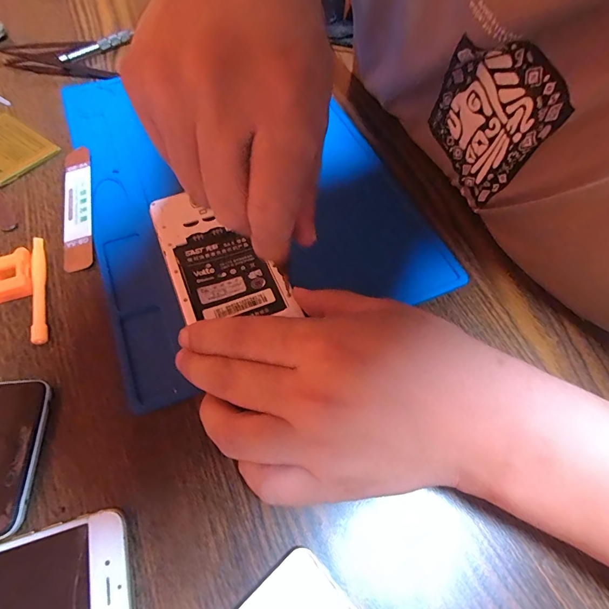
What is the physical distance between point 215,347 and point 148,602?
11.8cm

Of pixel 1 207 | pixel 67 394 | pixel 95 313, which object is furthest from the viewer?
pixel 1 207

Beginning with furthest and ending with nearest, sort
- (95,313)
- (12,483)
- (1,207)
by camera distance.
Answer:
(1,207) → (95,313) → (12,483)

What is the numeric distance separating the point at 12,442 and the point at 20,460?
12mm

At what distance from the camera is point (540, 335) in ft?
0.782

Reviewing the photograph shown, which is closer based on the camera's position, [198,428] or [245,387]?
[245,387]

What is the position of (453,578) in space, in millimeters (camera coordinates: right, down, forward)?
(71, 131, 175)

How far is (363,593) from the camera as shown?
17.1 cm

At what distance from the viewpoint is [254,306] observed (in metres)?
0.235

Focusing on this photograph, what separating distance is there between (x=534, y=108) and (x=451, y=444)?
18.8 cm

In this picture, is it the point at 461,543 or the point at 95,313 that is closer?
the point at 461,543

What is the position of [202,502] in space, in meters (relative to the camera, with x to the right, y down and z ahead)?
(-0.052, 0.101, 0.187)

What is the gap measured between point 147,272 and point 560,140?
0.257 m

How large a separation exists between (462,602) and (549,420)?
0.098 metres

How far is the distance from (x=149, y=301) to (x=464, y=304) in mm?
209

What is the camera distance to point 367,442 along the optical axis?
155 mm

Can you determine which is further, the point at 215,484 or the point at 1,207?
the point at 1,207

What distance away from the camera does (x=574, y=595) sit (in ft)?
0.569

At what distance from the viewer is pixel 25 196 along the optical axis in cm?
28.1

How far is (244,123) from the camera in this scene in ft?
0.427

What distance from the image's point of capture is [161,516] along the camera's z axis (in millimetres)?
182

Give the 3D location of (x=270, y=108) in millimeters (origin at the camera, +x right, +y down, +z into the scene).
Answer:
(-12, -68, 128)

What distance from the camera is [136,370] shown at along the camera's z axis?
21.8 cm
